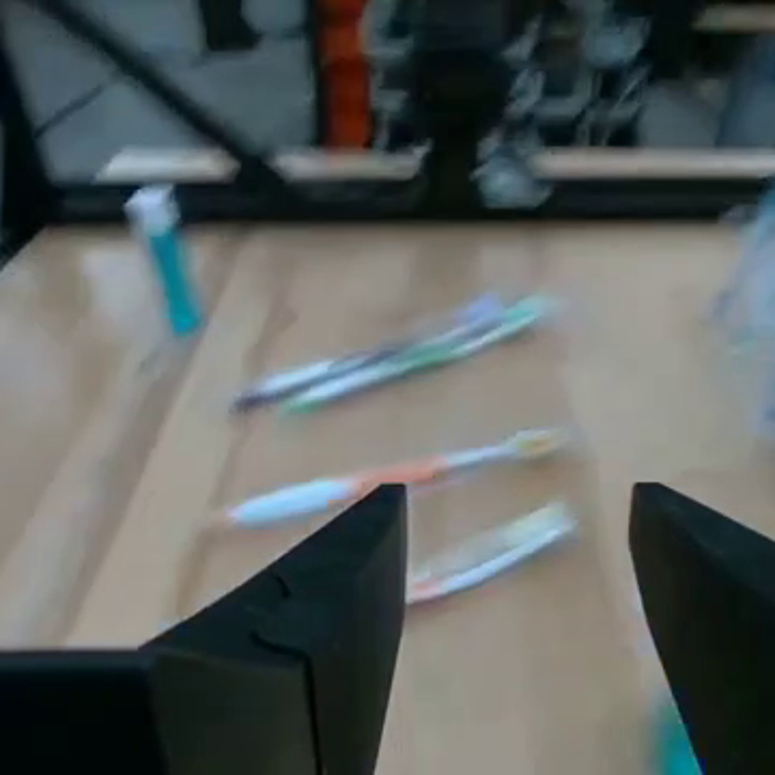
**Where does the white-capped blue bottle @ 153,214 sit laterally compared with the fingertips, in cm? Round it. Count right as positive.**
-19

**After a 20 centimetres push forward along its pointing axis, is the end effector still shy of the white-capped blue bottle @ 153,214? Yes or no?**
yes

